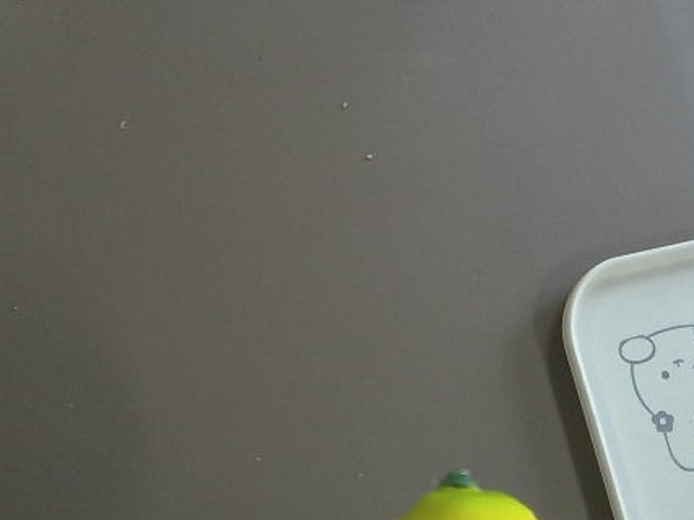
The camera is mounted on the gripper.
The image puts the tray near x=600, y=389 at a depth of 33 cm.
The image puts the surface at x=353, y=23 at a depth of 35 cm.
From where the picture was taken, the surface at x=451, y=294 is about 33 cm away.
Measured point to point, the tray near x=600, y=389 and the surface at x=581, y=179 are 10 cm apart.
